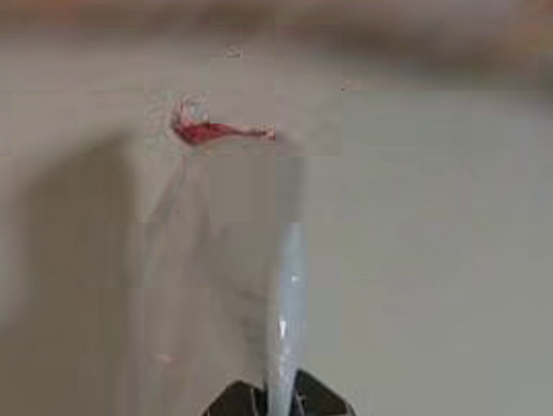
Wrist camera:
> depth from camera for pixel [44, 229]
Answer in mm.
Approximately 246 millimeters
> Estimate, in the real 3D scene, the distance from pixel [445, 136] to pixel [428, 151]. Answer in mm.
Approximately 8 millimeters
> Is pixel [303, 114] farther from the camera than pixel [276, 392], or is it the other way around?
Pixel [303, 114]
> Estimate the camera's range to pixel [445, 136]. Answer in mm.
Approximately 282 millimeters
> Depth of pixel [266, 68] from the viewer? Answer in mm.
Approximately 272 millimeters
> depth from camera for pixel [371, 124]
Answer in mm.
Approximately 276 millimeters
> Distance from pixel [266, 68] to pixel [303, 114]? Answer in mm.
Approximately 18 millimeters
